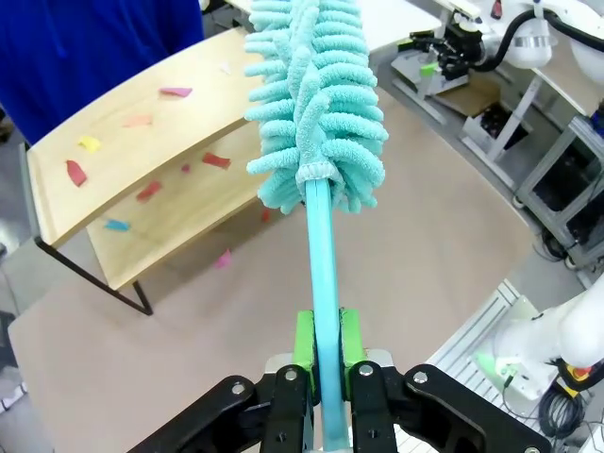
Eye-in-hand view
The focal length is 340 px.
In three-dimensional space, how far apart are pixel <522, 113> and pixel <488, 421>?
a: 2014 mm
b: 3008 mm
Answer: a
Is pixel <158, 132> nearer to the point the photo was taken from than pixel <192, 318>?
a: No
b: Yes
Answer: b
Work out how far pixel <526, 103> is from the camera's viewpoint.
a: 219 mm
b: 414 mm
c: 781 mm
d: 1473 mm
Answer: d
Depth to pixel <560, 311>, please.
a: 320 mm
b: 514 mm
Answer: b
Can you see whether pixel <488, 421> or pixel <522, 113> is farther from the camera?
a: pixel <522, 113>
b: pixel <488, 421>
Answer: a
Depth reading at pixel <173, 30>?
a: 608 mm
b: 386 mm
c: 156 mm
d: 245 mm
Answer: a
